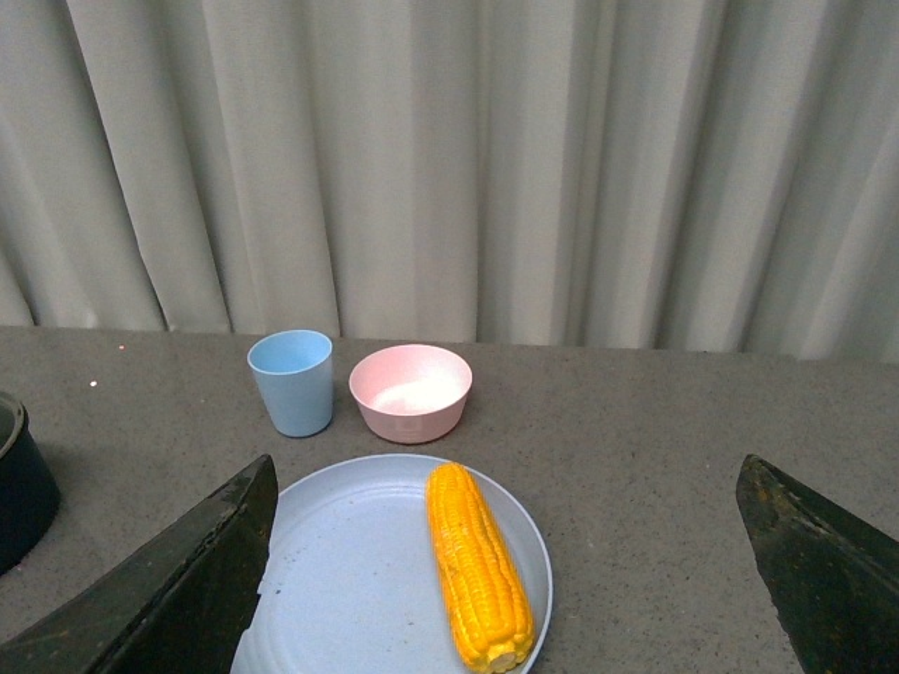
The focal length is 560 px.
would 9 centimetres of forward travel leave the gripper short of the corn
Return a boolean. True
